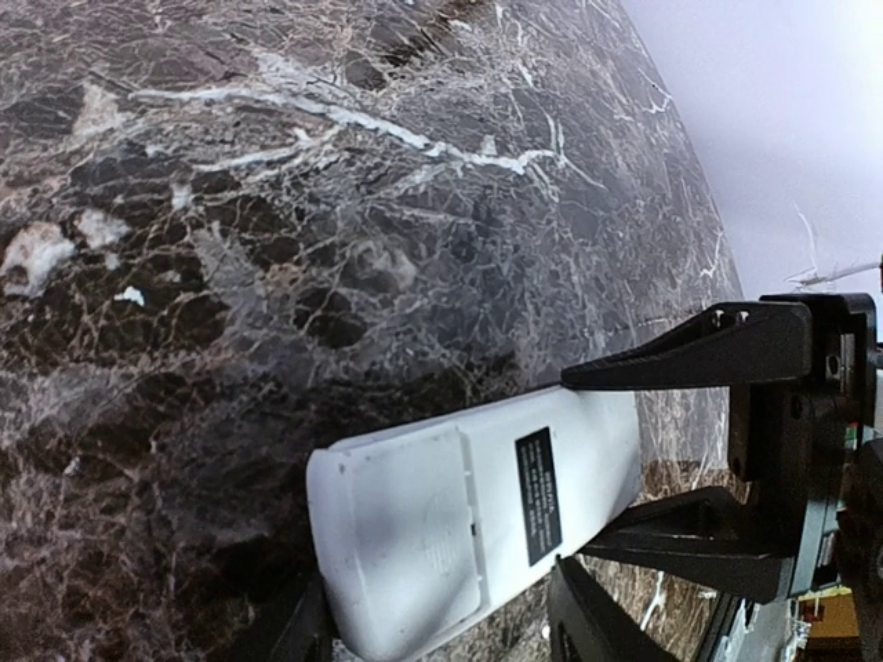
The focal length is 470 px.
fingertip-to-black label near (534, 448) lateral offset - 1.0 inches right
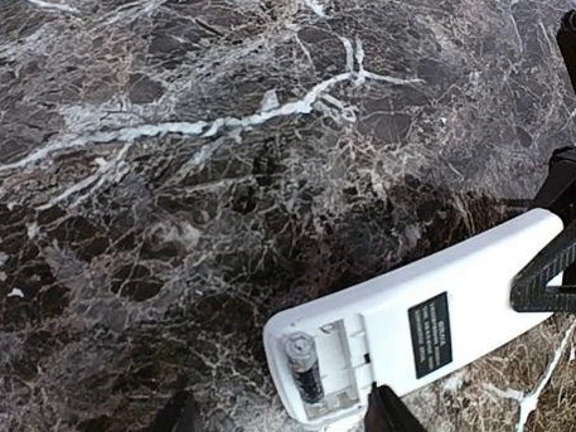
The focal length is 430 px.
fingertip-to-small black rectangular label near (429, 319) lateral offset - 2.1 inches right
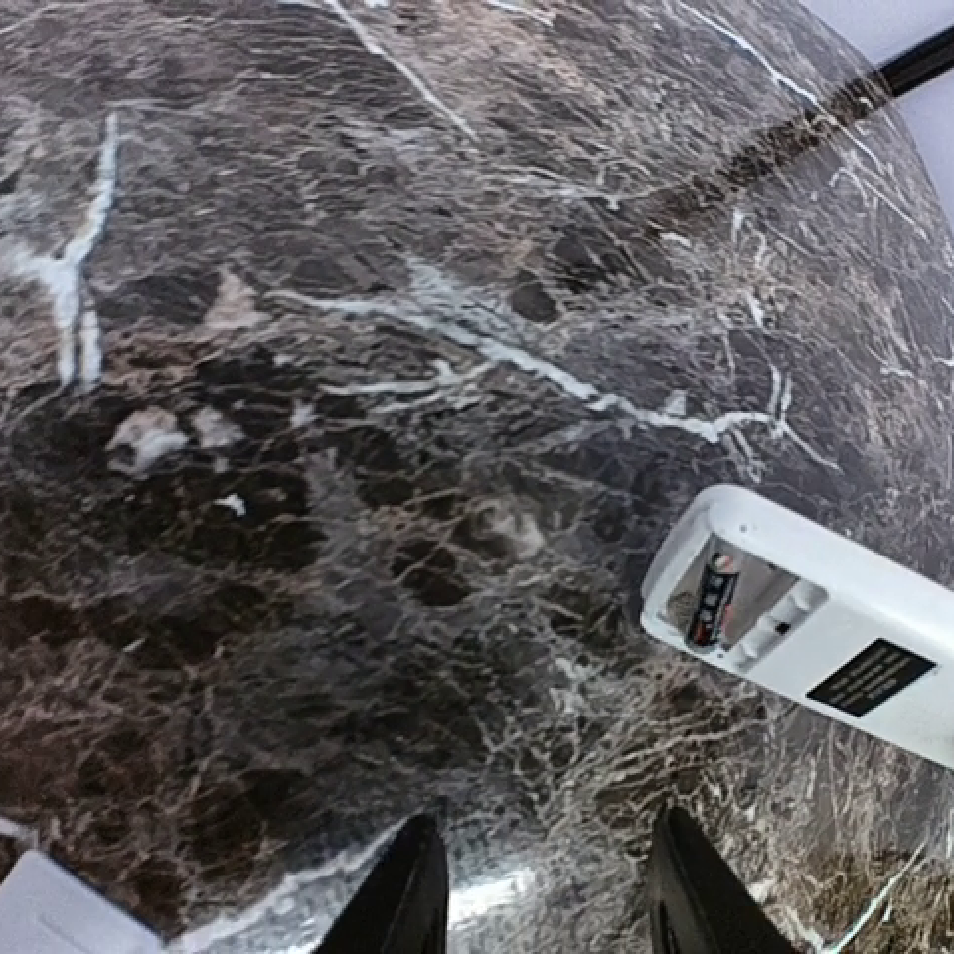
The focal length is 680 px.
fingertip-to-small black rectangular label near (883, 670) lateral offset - 3.1 inches right
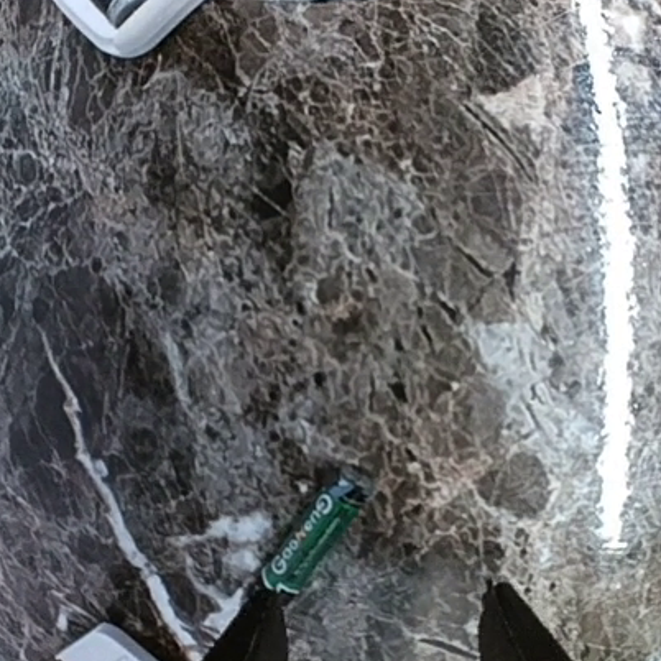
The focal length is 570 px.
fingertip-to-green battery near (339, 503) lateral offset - 0.4 inches left
